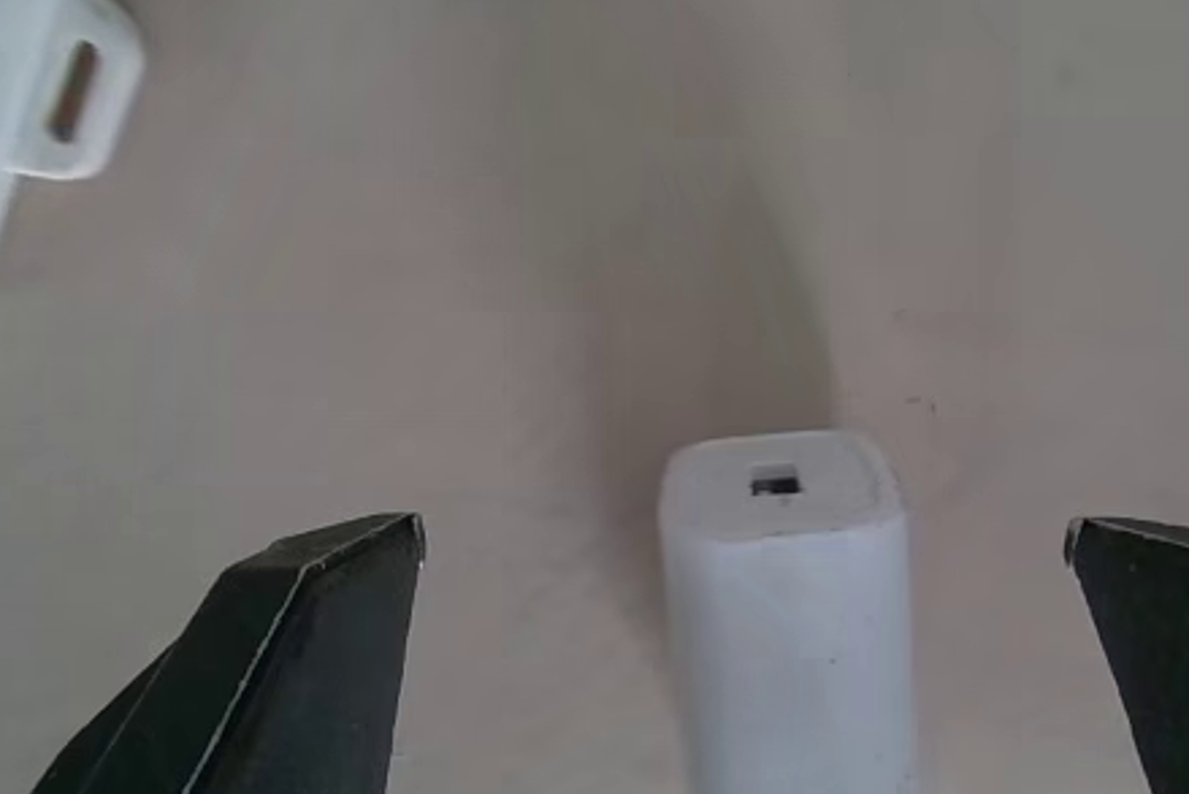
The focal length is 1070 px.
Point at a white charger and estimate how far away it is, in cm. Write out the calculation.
Pixel: (794, 703)
Edge pixels: (682, 733), (912, 713)
Size in pixels = √((912 − 682)² + (733 − 713)²) = 231 px
Actual size ≈ 2.3 cm
Depth = focal length × actual size ÷ size in pixels = 1070 × 2.3 ÷ 231 = 10.7 cm
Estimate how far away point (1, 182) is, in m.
0.12
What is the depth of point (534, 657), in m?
0.14
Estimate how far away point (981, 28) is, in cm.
11.9
